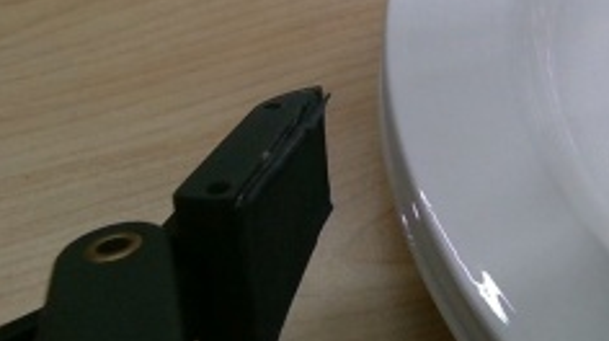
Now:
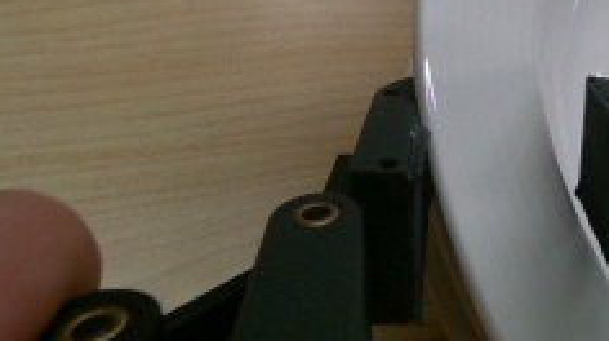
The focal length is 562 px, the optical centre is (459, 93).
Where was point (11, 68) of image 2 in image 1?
[45, 86]
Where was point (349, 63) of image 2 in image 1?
[356, 27]
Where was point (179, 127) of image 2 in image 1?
[196, 118]
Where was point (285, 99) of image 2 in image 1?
[294, 74]
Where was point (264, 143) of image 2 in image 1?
hidden
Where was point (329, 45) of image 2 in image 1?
[334, 12]
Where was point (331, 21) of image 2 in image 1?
out of view
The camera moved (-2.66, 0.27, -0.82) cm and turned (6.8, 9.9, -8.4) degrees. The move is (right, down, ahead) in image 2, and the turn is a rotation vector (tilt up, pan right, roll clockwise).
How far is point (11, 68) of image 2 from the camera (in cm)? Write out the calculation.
In image 1: (45, 86)
Lens distortion: small
With the camera's turn undone = (45, 86) rotated by (-6.8, -9.9, 8.4) degrees = (-126, 79)
Disparity in x = -126 - 11 = -137 px
Pixels from centre = -126 - 459 = -585 px
Depth = (focal length * move right - pixels from centre * move ahead) / disparity = (562 * (-2.66) - (-585) * (-0.82)) / (-137) = (-1494.92 - 479.7) / (-137) = -1974.62 / (-137) = 14.4 cm
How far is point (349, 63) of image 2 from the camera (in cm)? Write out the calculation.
In image 1: (356, 27)
Lens distortion: small
With the camera's turn undone = (356, 27) rotated by (-6.8, -9.9, 8.4) degrees = (259, 70)
Disparity in x = 259 - 349 = -90 px
Pixels from centre = 259 - 459 = -200 px
Depth = (focal length * move right - pixels from centre * move ahead) / disparity = (562 * (-2.66) - (-200) * (-0.82)) / (-90) = (-1494.92 - 164) / (-90) = -1658.92 / (-90) = 18.4 cm
